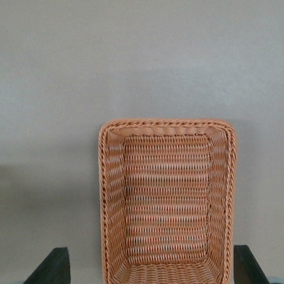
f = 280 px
**Question:** Give the along-axis distance from the fingertip plane to the basket located at column 167, row 206.
[A] 396 millimeters [B] 680 millimeters
**Answer:** A

